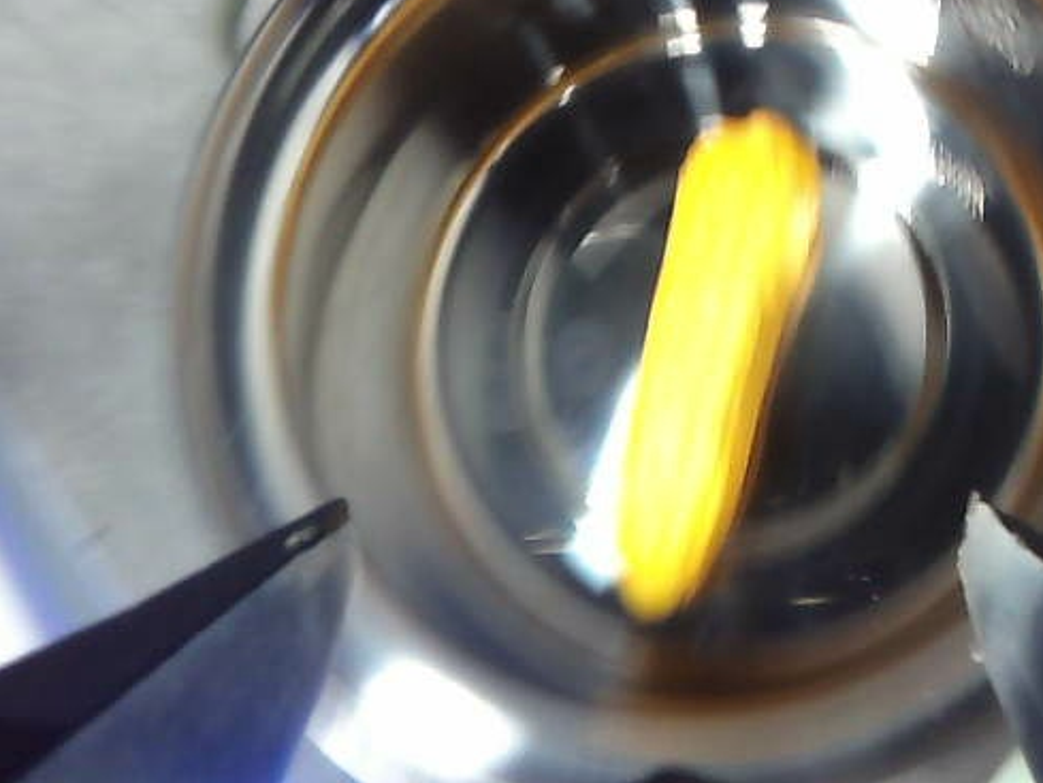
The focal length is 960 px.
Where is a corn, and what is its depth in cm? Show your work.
Position in the image: (719, 350)
Edges: (642, 347), (776, 385)
Size in pixels = √((776 − 642)² + (385 − 347)²) = 139 px
Physical size ≈ 3.7 cm
Distance from the camera = focal length × physical size ÷ size in pixels = 960 × 3.7 ÷ 139 = 25.6 cm
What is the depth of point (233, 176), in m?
0.227
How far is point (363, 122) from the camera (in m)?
0.251
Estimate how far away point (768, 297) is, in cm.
24.9
